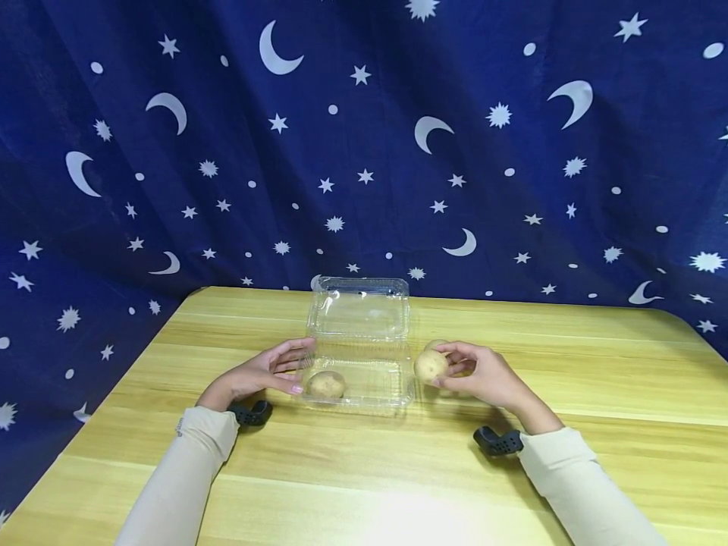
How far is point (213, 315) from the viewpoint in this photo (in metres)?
0.702

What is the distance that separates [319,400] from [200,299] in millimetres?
392

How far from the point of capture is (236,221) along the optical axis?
2.197 feet

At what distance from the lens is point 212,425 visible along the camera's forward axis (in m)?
0.426

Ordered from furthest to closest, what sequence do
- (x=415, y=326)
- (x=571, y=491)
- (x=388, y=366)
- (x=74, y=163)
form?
1. (x=415, y=326)
2. (x=388, y=366)
3. (x=74, y=163)
4. (x=571, y=491)

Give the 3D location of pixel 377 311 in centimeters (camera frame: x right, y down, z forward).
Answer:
(2.4, 7.7, 63.5)

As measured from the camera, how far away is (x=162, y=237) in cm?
62.7

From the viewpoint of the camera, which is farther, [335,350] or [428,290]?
[428,290]

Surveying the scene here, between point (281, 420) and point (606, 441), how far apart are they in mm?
453

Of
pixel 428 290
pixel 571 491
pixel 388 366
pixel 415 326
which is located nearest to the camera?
pixel 571 491

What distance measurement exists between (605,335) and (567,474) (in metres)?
0.373

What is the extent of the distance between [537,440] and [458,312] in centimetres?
34.5

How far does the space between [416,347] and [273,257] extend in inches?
13.73

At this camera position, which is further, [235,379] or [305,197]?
[305,197]

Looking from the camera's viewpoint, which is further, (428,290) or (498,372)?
(428,290)

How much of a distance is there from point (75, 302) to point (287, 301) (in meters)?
0.375

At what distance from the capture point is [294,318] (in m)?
0.703

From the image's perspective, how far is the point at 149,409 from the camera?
1.687 ft

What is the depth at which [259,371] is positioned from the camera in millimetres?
498

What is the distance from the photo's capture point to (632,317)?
2.306 ft

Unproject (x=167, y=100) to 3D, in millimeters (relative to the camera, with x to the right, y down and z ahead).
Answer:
(-304, -297, 525)

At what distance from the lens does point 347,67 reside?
0.498 m

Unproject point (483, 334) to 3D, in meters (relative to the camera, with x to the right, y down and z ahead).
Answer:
(0.219, 0.127, 0.658)
